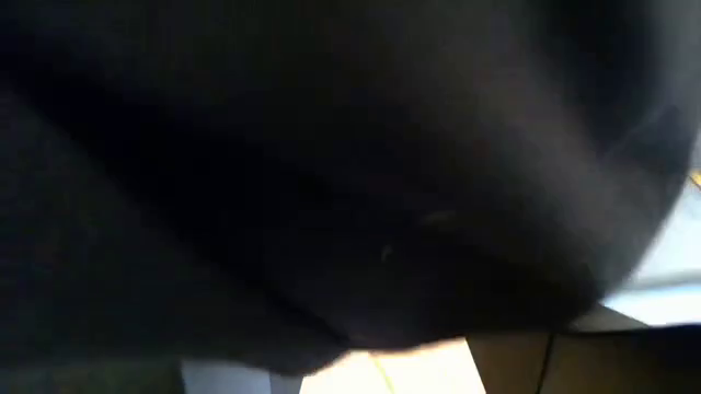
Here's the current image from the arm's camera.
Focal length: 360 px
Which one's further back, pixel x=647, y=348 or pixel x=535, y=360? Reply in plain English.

Pixel x=535, y=360 is the more distant one.

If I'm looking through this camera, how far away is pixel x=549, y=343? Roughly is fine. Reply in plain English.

Its depth is about 2 inches.

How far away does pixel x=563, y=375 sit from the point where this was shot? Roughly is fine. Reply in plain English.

It's 2 inches away.

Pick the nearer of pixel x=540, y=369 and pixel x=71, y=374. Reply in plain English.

pixel x=71, y=374

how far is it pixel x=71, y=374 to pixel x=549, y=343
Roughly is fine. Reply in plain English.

My estimate is 3 inches.

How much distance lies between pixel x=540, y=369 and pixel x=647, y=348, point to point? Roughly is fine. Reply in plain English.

About 1 inch.

